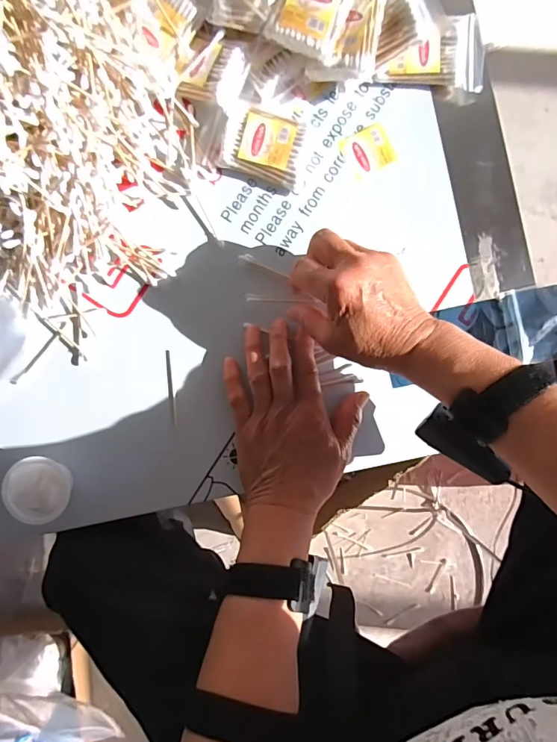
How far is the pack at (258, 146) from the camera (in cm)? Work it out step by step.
Edge pixels: (223, 136), (301, 161)
Physical size ≈ 7.2 cm
Size in pixels = √((301 − 223)² + (161 − 136)²) = 82 px
Focal length ≈ 430 px
Distance from the camera = focal length × physical size ÷ size in pixels = 430 × 7.2 ÷ 82 = 37.8 cm
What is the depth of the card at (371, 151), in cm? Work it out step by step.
Edge pixels: (344, 162), (390, 139)
Physical size ≈ 4.7 cm
Size in pixels = √((390 − 344)² + (162 − 139)²) = 51 px
Distance from the camera = focal length × physical size ÷ size in pixels = 430 × 4.7 ÷ 51 = 39.6 cm
